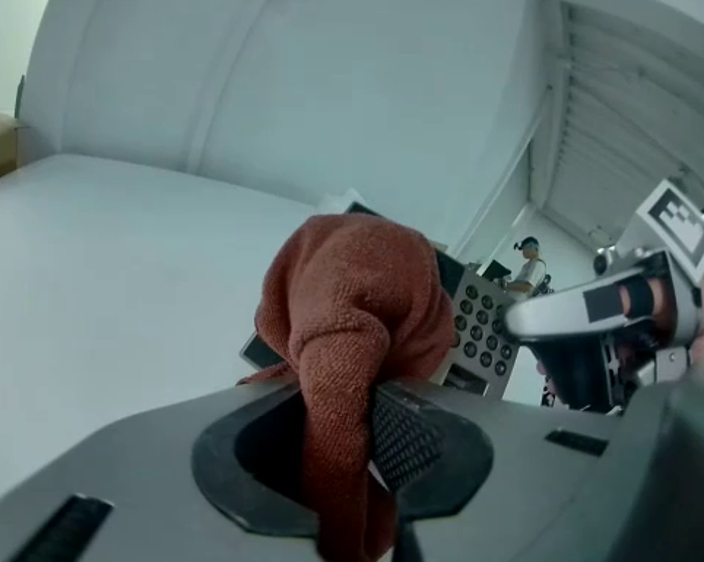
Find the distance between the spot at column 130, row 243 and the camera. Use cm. about 16.9 cm
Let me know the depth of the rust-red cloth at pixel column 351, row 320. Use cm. about 8.8 cm
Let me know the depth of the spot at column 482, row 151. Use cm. about 106.9 cm
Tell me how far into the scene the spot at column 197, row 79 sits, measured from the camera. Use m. about 0.251 m
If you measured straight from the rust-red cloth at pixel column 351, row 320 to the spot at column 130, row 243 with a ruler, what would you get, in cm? about 25.6 cm
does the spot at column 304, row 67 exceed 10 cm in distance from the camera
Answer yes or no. yes
